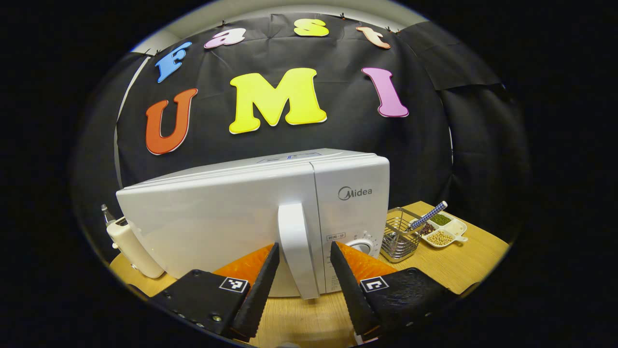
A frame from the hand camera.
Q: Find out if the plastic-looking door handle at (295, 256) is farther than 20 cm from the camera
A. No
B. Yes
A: A
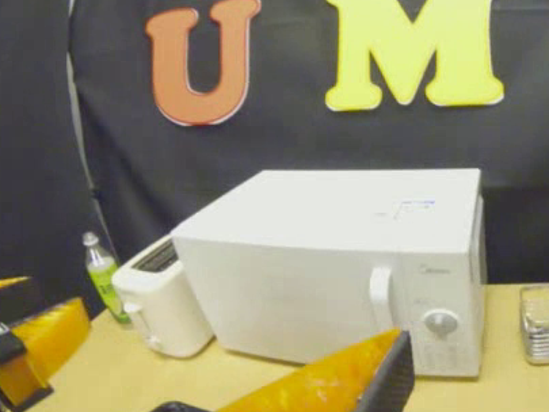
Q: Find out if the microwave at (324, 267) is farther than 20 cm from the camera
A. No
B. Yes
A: B
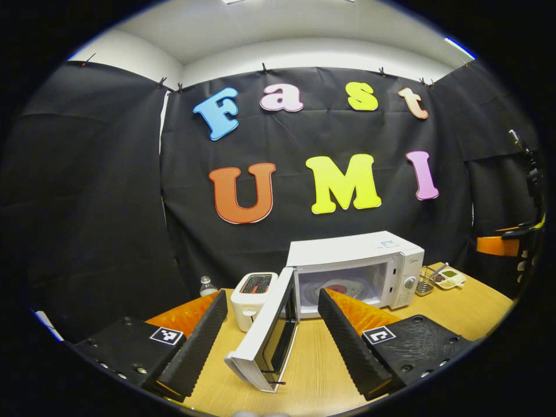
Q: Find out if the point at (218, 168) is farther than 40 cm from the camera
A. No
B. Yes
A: B
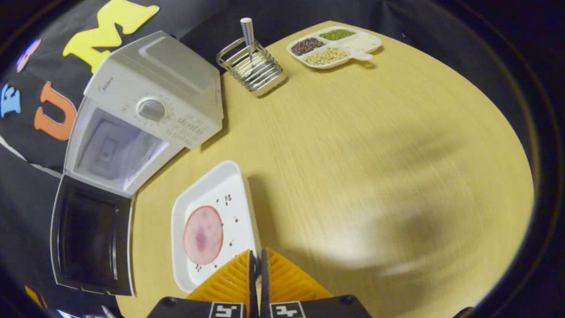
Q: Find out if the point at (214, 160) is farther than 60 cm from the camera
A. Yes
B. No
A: B
